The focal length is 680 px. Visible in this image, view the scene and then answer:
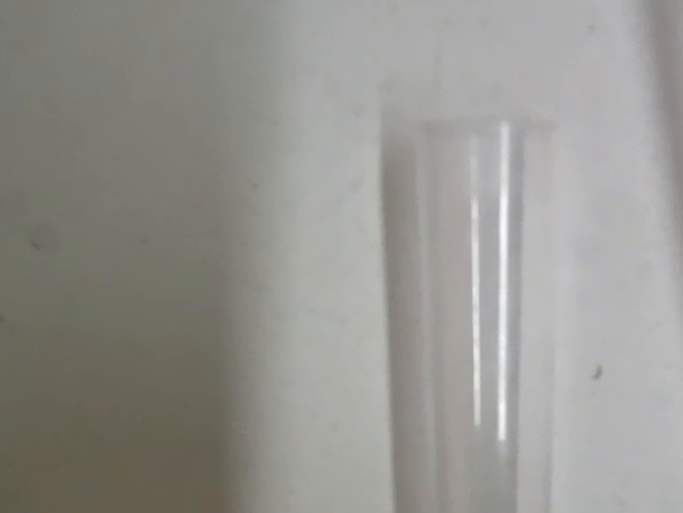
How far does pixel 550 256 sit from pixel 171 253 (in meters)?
0.045

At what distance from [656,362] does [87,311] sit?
0.070 metres

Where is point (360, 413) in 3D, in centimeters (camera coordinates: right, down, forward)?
(0.3, 1.9, 8.5)

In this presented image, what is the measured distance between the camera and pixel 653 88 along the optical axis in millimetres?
72

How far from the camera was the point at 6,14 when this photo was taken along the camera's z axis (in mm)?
92

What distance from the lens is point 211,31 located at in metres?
0.085

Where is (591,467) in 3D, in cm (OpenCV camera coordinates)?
(3.1, 2.4, 7.7)

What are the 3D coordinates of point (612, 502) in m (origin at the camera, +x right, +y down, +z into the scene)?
(0.034, 0.028, 0.077)

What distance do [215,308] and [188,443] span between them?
1.7cm

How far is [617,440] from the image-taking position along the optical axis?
7.6 centimetres

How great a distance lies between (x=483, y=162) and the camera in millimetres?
78

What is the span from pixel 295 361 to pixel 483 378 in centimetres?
2.3

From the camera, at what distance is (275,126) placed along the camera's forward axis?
0.084 metres

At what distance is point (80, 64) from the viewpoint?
3.55 inches

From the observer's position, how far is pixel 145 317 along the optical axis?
0.091m

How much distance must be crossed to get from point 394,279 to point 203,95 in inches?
1.13

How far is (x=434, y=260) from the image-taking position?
3.16 inches
